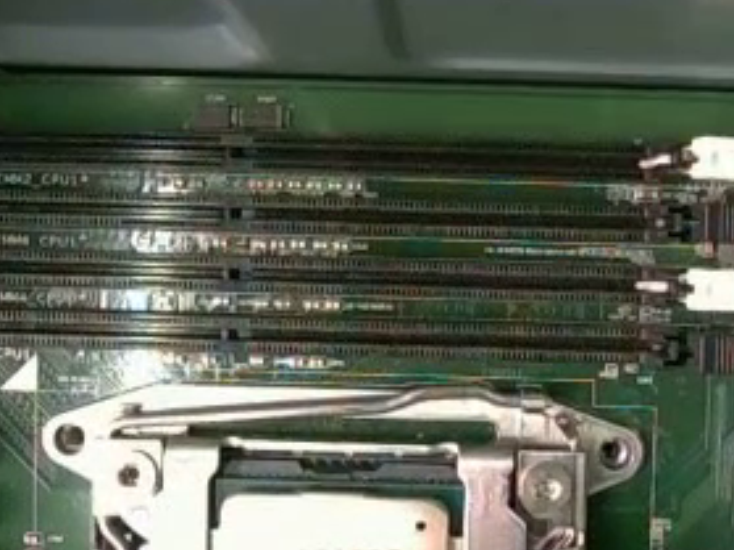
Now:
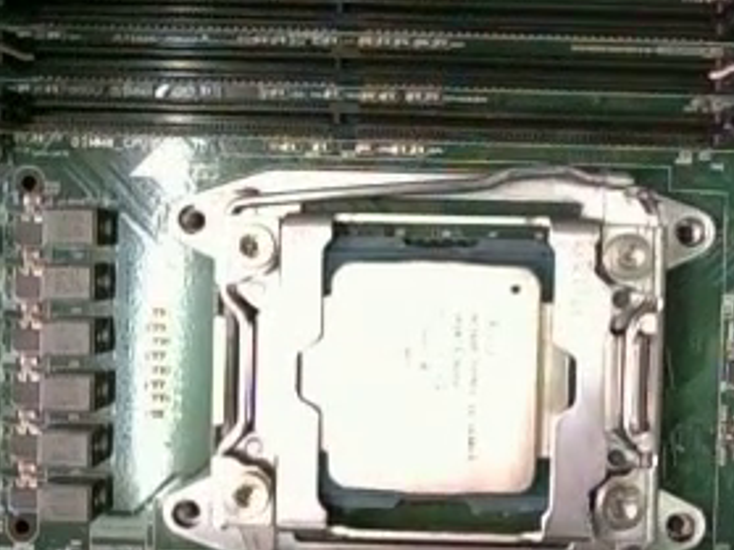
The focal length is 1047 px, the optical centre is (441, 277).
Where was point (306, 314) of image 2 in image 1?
[191, 549]
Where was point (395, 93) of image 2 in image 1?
[292, 301]
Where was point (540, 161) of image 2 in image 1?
[450, 375]
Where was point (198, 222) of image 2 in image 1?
[76, 441]
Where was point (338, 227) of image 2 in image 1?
[227, 452]
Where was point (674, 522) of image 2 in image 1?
out of view
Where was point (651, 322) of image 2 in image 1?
out of view
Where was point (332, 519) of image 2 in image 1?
out of view
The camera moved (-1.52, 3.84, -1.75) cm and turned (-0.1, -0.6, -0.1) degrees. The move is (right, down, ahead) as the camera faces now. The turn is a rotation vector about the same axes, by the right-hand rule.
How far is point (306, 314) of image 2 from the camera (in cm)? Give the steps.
In image 1: (191, 549)
Lens distortion: small
Without the rotation = (191, 549) rotated by (0.1, 0.6, 0.1) degrees = (202, 546)
Parallax in y = 546 - 314 = 232 px
Pixels from centre = 546 - 277 = 269 px
Depth = (focal length * move down - pixels from centre * move ahead) / parallax = (1047 * 3.84 - 269 * (-1.75)) / 232 = (4020.48 - (-470.75)) / 232 = 4491.23 / 232 = 19.4 cm
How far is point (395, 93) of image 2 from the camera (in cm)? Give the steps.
In image 1: (292, 301)
Lens distortion: small
Without the rotation = (292, 301) rotated by (0.1, 0.6, 0.1) degrees = (303, 299)
Parallax in y = 299 - 93 = 206 px
Pixels from centre = 299 - 277 = 22 px
Depth = (focal length * move down - pixels from centre * move ahead) / parallax = (1047 * 3.84 - 22 * (-1.75)) / 206 = (4020.48 - (-38.5)) / 206 = 4058.98 / 206 = 19.7 cm
